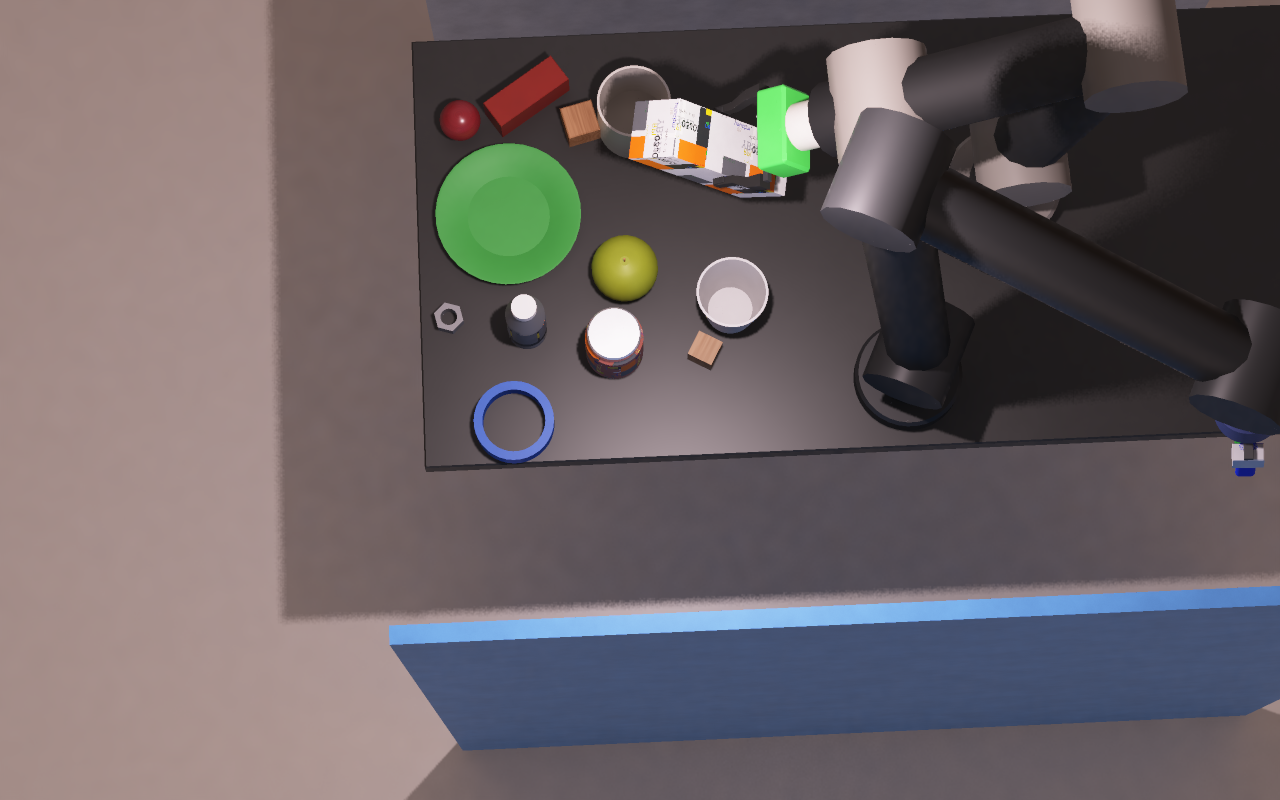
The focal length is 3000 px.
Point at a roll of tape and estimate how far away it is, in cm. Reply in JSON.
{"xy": [503, 391], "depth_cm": 363.2}
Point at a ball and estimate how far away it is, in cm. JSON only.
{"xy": [460, 120], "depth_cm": 367.1}
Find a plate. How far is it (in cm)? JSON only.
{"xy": [508, 213], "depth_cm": 369.5}
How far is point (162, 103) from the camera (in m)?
4.585
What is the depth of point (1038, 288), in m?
2.946
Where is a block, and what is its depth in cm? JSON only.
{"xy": [704, 350], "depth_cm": 363.2}
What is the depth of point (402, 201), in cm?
455.5
